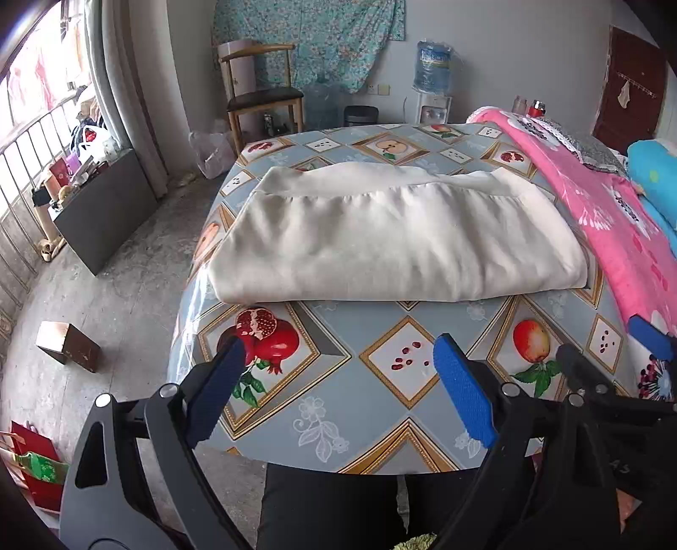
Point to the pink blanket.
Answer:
(626, 237)

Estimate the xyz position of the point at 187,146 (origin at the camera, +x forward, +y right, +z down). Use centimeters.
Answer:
(130.0, -96.0, -77.5)

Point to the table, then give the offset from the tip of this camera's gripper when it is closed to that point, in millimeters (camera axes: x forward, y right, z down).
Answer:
[359, 406], offset (66, 17, 80)

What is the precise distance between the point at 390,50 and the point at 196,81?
1.339m

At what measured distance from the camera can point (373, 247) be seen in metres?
0.273

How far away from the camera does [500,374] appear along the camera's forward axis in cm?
20.4

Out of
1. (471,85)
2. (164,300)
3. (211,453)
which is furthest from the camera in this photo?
(471,85)

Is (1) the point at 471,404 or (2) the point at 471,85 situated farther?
(2) the point at 471,85

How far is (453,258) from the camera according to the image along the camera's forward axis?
24.1 centimetres

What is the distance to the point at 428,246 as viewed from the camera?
0.256 meters

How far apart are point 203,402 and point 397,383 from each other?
0.178 m

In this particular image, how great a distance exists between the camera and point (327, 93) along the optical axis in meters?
1.473

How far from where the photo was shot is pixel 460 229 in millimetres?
262

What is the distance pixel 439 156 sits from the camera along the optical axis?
487 millimetres

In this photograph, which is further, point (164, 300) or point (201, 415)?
point (164, 300)

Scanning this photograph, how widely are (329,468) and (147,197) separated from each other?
1.508m

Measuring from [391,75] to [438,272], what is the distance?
1.940 m

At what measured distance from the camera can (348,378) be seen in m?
0.212

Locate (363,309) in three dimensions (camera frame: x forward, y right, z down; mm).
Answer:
(259, 23, 40)
